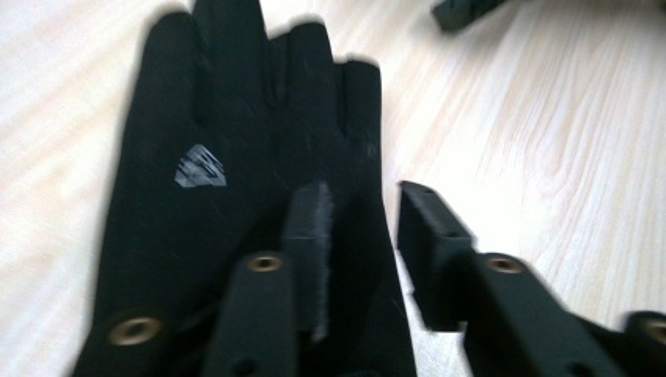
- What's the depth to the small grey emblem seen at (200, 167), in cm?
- Depth: 13.5 centimeters.
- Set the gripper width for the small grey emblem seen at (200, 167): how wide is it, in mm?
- I'd say 16 millimeters.
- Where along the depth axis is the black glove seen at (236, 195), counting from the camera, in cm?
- Around 13.4 centimeters.
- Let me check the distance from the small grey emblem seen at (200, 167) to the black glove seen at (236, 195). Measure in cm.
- 1.9 centimeters
